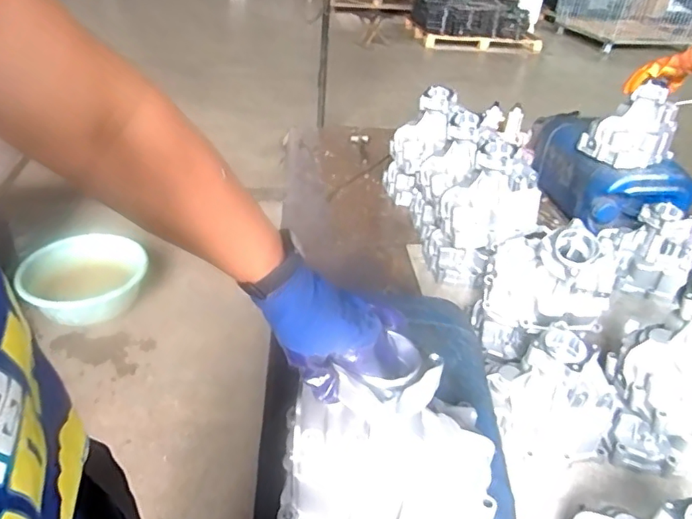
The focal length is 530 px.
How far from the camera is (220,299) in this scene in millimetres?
2113

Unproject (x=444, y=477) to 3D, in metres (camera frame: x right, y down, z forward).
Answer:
(0.104, 0.229, 0.563)

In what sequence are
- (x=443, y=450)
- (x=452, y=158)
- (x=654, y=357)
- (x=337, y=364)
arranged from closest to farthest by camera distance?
1. (x=337, y=364)
2. (x=443, y=450)
3. (x=654, y=357)
4. (x=452, y=158)

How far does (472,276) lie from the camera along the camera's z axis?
130.9cm

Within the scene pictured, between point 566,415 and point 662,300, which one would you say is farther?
point 662,300

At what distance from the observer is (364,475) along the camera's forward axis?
0.565 metres

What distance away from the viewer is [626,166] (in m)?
1.491

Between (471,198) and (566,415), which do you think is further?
(471,198)

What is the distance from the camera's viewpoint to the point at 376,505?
56.4cm

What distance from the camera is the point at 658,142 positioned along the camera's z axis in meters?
1.471

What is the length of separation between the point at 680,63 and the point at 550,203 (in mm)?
530

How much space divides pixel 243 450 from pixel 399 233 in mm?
719

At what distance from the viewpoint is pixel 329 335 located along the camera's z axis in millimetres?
471

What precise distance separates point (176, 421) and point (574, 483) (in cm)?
100.4

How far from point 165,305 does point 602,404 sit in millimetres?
1653

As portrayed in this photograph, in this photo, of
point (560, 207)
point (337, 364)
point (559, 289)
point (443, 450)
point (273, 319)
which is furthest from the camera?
point (560, 207)

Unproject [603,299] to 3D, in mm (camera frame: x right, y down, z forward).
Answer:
(471, 74, 976)

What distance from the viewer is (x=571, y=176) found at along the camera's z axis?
1.608m

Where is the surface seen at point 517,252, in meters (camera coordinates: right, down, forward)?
(0.341, -0.013, 1.063)

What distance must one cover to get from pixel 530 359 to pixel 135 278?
1.320m

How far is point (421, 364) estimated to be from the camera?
51.4 cm

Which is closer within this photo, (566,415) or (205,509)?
(566,415)

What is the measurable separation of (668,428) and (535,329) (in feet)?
0.920
